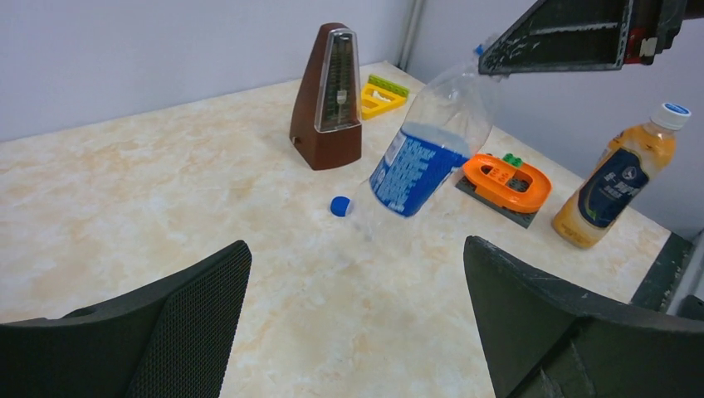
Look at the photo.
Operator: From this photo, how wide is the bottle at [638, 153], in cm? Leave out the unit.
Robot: 6.3
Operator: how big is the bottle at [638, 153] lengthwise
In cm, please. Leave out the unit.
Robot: 21.7
